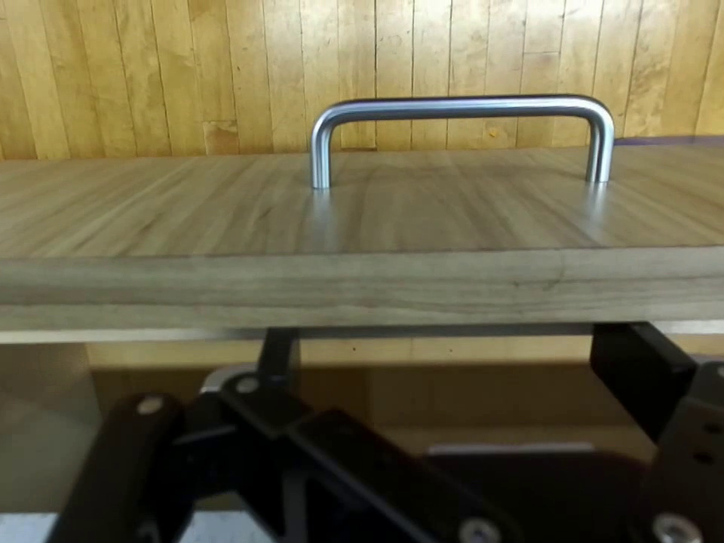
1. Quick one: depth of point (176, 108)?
884 mm
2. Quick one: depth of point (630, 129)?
910 mm
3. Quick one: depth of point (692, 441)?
88 mm
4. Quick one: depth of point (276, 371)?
118 mm
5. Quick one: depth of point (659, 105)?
898 mm
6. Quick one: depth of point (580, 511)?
82 mm
